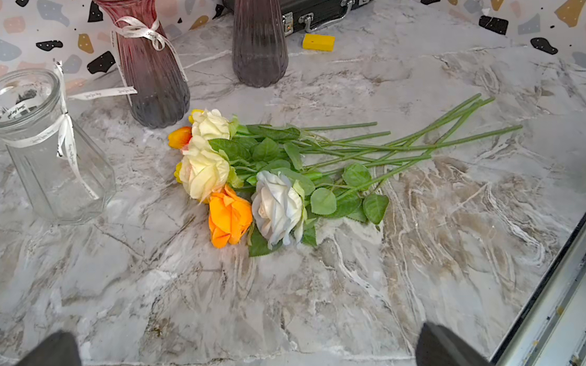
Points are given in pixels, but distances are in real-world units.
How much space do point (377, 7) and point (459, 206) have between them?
479mm

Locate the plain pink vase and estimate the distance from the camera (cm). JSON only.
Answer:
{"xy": [258, 37], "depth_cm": 54.5}

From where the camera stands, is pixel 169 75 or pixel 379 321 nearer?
pixel 379 321

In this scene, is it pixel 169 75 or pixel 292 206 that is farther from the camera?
pixel 169 75

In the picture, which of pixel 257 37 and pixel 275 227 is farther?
pixel 257 37

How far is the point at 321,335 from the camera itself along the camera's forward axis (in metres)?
0.40

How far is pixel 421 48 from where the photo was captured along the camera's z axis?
2.282 ft

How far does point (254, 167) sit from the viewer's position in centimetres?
46.8

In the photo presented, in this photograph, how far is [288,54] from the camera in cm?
67.5

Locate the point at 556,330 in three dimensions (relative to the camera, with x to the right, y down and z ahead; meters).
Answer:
(0.268, 0.139, 0.418)

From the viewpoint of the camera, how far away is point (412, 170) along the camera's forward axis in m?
0.53

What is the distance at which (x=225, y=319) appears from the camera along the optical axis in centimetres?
40.0

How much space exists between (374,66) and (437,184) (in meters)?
0.25

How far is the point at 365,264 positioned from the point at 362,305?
1.80 inches

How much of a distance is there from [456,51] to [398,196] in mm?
353

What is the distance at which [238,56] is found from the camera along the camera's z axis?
57.6 centimetres

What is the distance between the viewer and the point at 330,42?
675mm

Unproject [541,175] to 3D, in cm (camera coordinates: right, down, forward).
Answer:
(33.5, -1.4, 53.3)
